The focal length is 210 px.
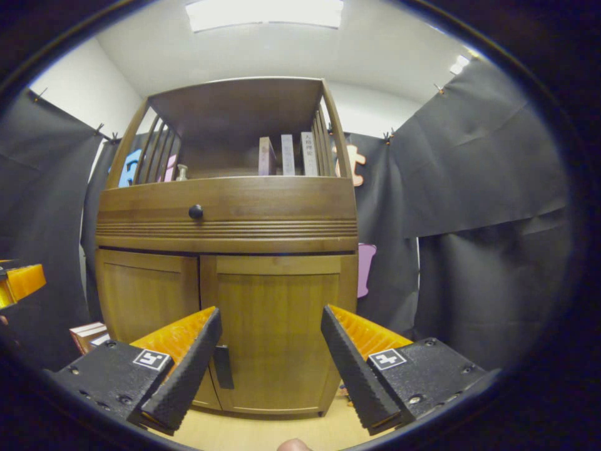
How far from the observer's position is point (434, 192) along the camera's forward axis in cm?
76.7

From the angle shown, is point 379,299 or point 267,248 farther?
point 379,299

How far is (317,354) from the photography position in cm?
29.4

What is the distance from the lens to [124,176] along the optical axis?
62.2cm

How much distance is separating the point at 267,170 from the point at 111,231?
1.512 feet

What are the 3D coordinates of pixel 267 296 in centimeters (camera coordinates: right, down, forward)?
(-5.0, 12.8, 29.7)

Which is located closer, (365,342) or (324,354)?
(365,342)

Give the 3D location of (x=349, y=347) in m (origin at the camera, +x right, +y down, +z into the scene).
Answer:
(0.028, 0.071, 0.086)

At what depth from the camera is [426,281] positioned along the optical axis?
856 mm

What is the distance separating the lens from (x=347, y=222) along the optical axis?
339mm

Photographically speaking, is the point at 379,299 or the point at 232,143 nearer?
the point at 232,143

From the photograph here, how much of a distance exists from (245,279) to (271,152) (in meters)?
0.488

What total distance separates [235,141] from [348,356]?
79.8 centimetres

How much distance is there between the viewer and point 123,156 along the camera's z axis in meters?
0.329

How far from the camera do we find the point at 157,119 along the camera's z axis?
1.617 ft

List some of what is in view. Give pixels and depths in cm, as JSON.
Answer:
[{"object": "cabinet", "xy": [228, 251], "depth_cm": 29.6}, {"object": "dark handle", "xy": [223, 375], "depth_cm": 25.4}]

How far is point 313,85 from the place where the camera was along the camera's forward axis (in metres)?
0.492

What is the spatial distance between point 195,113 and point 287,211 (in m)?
0.591
